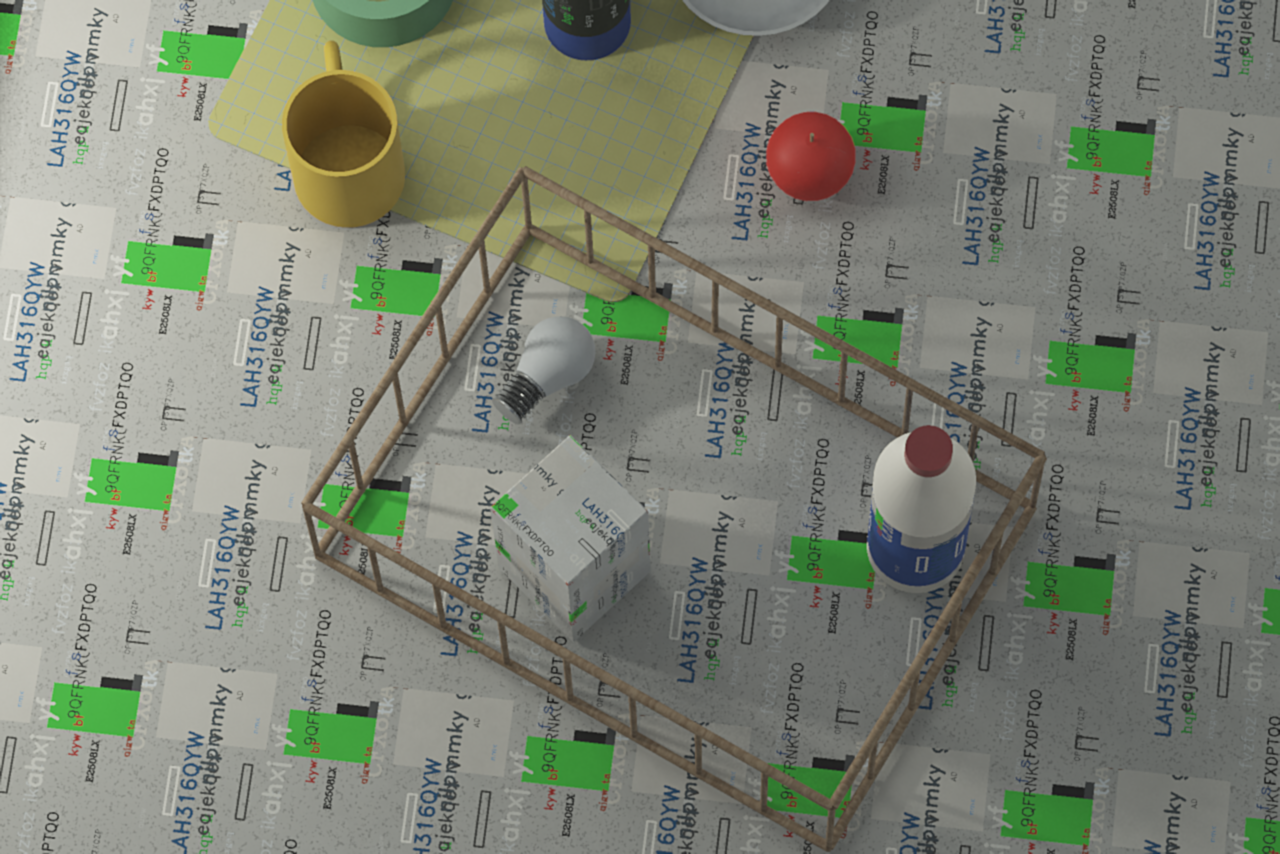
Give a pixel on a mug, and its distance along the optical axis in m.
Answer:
[343, 145], 3.265 m

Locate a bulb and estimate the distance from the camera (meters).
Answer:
(547,365), 3.172 meters

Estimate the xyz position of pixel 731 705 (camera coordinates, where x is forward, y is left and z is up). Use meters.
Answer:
(3.138, -0.060, -0.182)

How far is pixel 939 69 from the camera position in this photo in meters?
3.284

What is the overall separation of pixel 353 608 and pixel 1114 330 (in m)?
0.542

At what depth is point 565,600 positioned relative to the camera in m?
3.072

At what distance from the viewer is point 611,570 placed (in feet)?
10.125

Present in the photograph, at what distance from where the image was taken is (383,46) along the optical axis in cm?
329.1

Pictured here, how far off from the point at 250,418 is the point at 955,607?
503 millimetres

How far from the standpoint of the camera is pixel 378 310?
323.2 cm

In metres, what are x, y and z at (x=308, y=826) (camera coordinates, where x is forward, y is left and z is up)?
(3.115, 0.215, -0.259)

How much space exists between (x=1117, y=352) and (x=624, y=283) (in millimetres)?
333

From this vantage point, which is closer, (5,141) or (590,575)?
(590,575)

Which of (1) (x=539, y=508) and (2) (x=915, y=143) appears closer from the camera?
(1) (x=539, y=508)

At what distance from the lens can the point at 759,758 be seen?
3.126 m

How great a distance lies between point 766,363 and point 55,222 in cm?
49.2

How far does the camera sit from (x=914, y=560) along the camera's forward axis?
3.093 m

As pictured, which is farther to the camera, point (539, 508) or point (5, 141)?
point (5, 141)

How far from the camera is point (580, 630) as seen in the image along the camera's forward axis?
3.141 meters
